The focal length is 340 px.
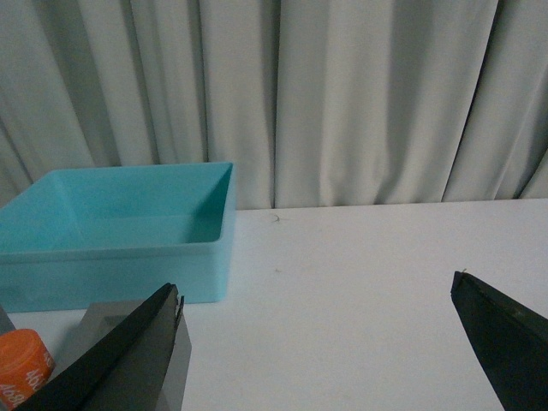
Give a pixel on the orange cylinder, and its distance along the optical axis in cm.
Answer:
[21, 364], 28.4 cm

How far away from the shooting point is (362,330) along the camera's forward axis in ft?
1.31

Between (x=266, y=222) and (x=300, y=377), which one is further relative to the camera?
(x=266, y=222)

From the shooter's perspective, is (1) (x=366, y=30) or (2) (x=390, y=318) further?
(1) (x=366, y=30)

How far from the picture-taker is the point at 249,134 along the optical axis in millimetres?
561

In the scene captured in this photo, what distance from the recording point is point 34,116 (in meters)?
0.53

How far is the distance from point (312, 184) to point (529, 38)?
0.38 metres

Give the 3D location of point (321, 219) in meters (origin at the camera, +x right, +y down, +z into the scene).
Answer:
(0.083, 0.018, 0.605)

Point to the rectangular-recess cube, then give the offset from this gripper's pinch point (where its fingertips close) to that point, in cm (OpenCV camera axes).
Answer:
(98,324), offset (-17.2, 8.5, 21.5)

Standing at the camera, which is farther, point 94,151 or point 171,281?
point 94,151

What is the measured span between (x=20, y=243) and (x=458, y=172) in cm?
72.0

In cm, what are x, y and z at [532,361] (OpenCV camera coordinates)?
(5.6, 3.3, 7.3)

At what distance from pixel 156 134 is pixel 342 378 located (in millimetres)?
447

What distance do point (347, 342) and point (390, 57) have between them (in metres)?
0.41

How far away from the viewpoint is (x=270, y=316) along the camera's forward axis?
16.56 inches

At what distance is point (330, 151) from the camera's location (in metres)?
0.58

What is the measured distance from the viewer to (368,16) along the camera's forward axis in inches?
18.89

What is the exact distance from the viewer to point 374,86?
0.53m

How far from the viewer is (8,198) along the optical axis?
2.031 ft
